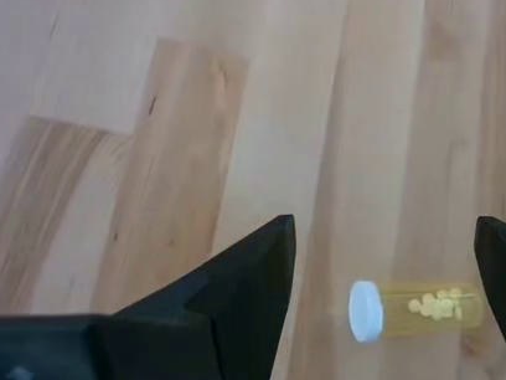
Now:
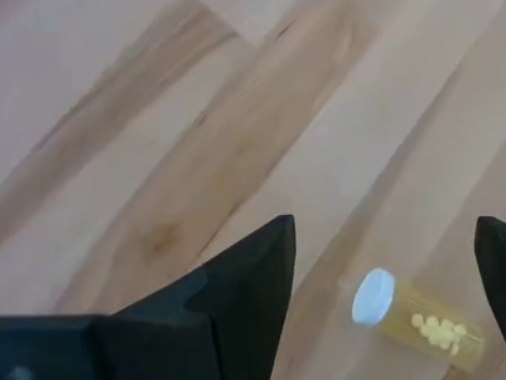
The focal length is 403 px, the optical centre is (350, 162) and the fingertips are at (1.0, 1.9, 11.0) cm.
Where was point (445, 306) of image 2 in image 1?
[432, 280]
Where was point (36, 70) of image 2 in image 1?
out of view
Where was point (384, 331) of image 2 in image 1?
[390, 334]
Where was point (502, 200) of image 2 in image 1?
[436, 159]
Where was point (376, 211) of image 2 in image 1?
[330, 227]
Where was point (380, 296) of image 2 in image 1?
[370, 308]
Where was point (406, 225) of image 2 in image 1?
[363, 228]
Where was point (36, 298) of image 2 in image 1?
out of view
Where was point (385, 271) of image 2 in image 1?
[364, 281]
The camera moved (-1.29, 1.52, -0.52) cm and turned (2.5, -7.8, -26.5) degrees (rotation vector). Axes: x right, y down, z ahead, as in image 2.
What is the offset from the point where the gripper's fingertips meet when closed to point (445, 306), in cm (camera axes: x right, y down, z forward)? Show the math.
Match in image 1: (432, 280)
Lens distortion: small
Without the rotation = (432, 280) rotated by (-2.5, 7.8, 26.5) degrees = (422, 341)
Disparity in y = 341 - 306 = 35 px
Pixels from centre = 341 - 162 = 179 px
Depth = (focal length * move down - pixels from centre * move ahead) / disparity = (403 * 1.52 - 179 * (-0.52)) / 35 = (612.56 - (-93.08)) / 35 = 705.64 / 35 = 20.2 cm
Right of the camera = (x - centre x) * depth / focal length = (445 - 350) * 20.2 / 403 = 4.8 cm
Down from the camera = (y - centre y) * depth / focal length = (306 - 162) * 20.2 / 403 = 7.2 cm
From the fingertips = (right, down, depth) - fingertips = (4.8, 7.2, 20.2) - (1.0, 1.9, 11.0) = (3.8, 5.3, 9.2) cm
Is that point where the fingertips would close? no
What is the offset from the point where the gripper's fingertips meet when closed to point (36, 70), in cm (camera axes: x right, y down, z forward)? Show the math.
Match in image 1: out of view, so can't triangulate
Depth ~ 17.1 cm
Right of the camera ~ -13.5 cm
Down from the camera ~ -4.0 cm
From the fingertips = (right, down, depth) - fingertips = (-13.5, -4.0, 17.1) - (1.0, 1.9, 11.0) = (-14.5, -5.9, 6.1) cm
Is that point where the fingertips would close? no
